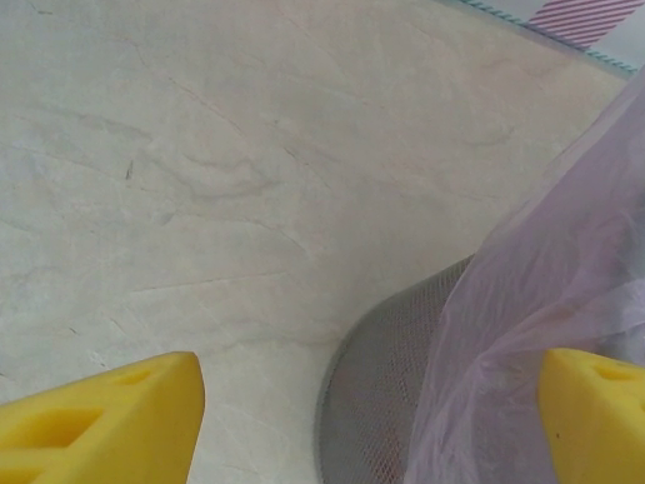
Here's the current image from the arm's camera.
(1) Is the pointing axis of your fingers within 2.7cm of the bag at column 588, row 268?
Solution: No.
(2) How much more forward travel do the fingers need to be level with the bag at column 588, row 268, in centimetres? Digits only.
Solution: 2.2
